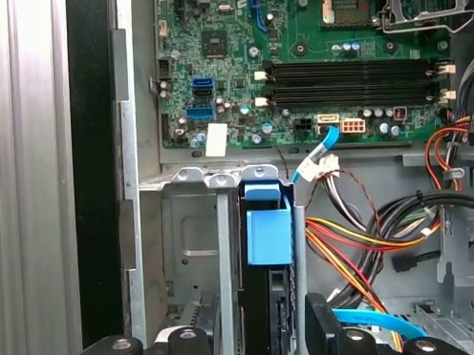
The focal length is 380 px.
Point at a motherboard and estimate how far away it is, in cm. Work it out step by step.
Location: (278, 52)
Opposite edges: (156, 38), (449, 34)
Apparent size = sqrt((449 - 156)**2 + (38 - 34)**2) = 293 px
Actual size ~ 24.4 cm
Distance from the camera = focal length * actual size / apparent size = 380 * 24.4 / 293 = 31.6 cm
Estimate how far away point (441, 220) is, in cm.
27.4
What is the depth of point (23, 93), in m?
0.338
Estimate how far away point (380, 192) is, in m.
0.333
